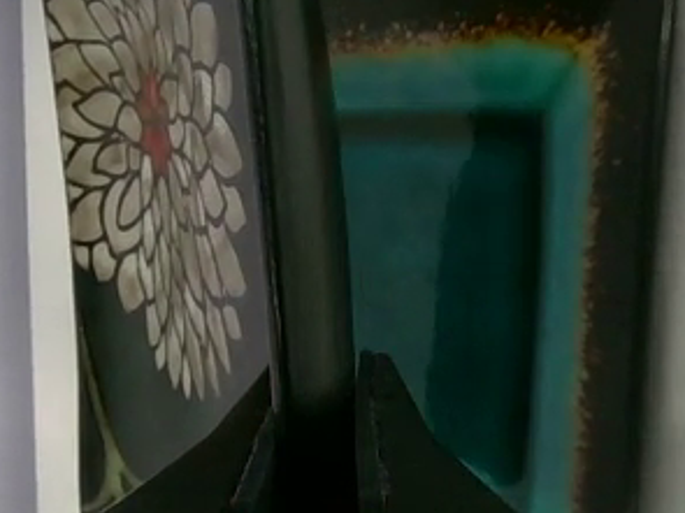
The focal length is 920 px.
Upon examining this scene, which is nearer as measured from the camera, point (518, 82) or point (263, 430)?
point (263, 430)

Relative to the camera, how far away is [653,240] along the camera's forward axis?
0.208 m

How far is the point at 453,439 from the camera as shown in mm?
266

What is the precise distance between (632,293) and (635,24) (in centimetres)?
6.1

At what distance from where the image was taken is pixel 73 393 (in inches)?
21.24

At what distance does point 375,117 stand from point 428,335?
7.0cm

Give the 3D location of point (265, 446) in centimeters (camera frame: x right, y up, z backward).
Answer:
(-0.9, -2.2, -10.6)

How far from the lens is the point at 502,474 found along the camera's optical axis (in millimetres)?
254

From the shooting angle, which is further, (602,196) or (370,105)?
(370,105)

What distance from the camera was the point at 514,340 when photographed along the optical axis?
24.4 cm

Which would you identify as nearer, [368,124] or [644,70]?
[644,70]

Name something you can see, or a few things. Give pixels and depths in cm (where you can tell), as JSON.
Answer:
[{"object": "flower plate", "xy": [163, 135]}, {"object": "teal plate", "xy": [479, 210], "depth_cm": 25.2}]

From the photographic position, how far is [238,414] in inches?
4.63

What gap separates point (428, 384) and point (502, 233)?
2.21 inches

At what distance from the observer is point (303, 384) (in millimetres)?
116

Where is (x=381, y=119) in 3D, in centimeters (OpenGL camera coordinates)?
(1.2, 4.2, -28.3)

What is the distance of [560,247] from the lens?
0.228 meters

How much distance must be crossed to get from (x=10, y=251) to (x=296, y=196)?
511 millimetres
